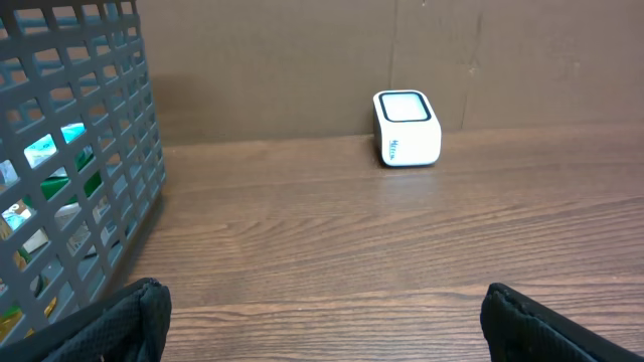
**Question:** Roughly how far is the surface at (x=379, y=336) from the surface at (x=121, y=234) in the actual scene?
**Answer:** About 24.3 cm

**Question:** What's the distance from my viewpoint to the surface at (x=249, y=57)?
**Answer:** About 55.6 cm

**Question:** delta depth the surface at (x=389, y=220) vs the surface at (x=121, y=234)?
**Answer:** About 10.3 cm

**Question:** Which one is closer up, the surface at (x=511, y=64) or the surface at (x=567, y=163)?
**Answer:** The surface at (x=567, y=163)

